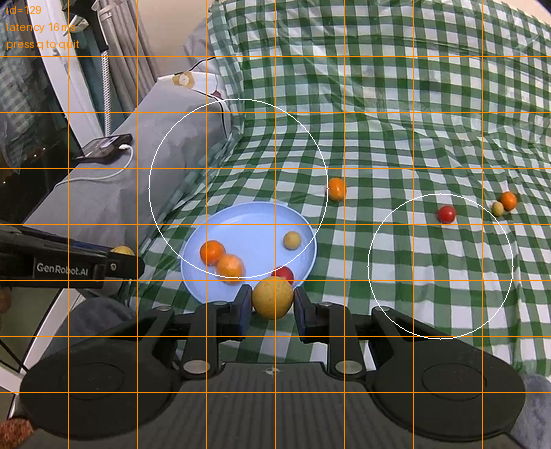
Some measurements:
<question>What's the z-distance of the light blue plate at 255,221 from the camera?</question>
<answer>~42.5 cm</answer>
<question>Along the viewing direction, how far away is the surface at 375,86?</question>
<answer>~54.9 cm</answer>
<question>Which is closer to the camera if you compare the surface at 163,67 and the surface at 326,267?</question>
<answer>the surface at 326,267</answer>
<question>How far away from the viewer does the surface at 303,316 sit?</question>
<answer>~10.2 cm</answer>
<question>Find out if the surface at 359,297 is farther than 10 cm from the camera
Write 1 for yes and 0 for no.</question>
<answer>1</answer>
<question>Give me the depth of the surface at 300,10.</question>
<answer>~48.5 cm</answer>
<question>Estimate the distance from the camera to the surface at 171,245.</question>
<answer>~40.7 cm</answer>
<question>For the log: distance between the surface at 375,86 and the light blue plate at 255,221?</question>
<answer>~47.3 cm</answer>
